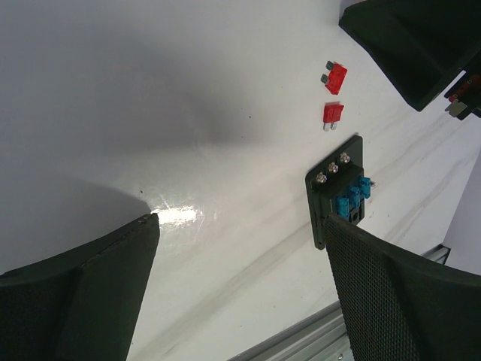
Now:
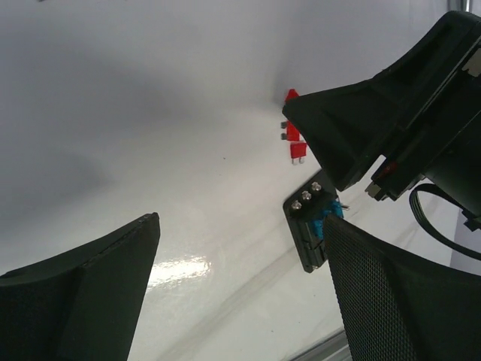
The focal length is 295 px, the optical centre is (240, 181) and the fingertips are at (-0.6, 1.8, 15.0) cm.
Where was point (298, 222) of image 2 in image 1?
[320, 197]
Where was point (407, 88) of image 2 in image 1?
out of view
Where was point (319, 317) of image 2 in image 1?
[320, 291]
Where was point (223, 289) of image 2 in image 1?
[231, 267]
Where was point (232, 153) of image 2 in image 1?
[260, 111]
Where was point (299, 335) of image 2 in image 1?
[299, 310]
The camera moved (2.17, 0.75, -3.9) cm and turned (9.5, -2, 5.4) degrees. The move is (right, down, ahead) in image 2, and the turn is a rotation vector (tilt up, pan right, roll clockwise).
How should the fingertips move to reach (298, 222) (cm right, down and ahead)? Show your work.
Same point in image 1: (320, 197)
Lens distortion: small
Without the rotation = (320, 197) rotated by (-9.5, 2, -5.4) degrees = (337, 239)
Parallax in x = 337 − 298 = 39 px
Pixels from centre = 337 − 240 = 97 px
Depth = (focal length × move right − pixels from centre × move ahead) ÷ parallax = (295 × 2.17 − 97 × (-3.9)) ÷ 39 = (640.15 − (-378.3)) ÷ 39 = 1018.45 ÷ 39 = 26.1 cm
Right of the camera = (x − centre x) × depth ÷ focal length = (298 − 240) × 26.1 ÷ 295 = 5.1 cm
Down from the camera = (y − centre y) × depth ÷ focal length = (222 − 181) × 26.1 ÷ 295 = 3.6 cm
From the fingertips = (right, down, depth) − fingertips = (5.1, 3.6, 26.1) − (-0.6, 1.8, 15.0) = (5.7, 1.8, 11.1) cm
Between the fingers? no
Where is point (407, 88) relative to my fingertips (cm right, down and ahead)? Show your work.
Same point in image 1: out of view, so can't triangulate
Depth by eye ≈ 14.1 cm
Right of the camera = (x − centre x) × depth ÷ focal length = (407 − 240) × 14.1 ÷ 295 = 8.0 cm
Down from the camera = (y − centre y) × depth ÷ focal length = (88 − 181) × 14.1 ÷ 295 = -4.4 cm
From the fingertips = (right, down, depth) − fingertips = (8.0, -4.4, 14.1) − (-0.6, 1.8, 15.0) = (8.6, -6.2, -0.9) cm
Between the fingers? no
